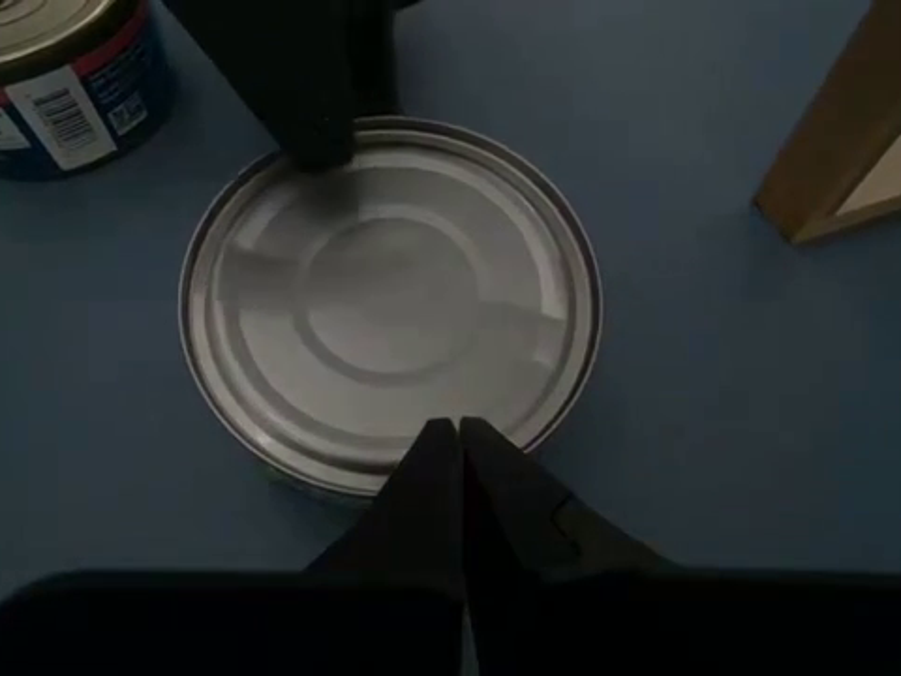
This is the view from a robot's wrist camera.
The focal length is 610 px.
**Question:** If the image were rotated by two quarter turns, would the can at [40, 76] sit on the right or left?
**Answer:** right

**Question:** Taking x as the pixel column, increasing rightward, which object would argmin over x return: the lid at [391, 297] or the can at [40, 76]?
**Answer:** the can

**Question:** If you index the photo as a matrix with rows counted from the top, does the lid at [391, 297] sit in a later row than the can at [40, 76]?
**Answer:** yes

